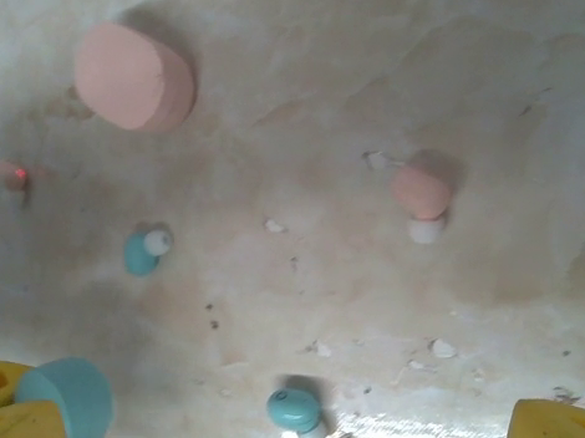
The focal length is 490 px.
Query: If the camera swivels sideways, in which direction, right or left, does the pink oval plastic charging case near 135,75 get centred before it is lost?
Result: left
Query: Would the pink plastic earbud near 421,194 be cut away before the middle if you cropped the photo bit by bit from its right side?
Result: yes
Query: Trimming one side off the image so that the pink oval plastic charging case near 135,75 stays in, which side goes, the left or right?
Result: right
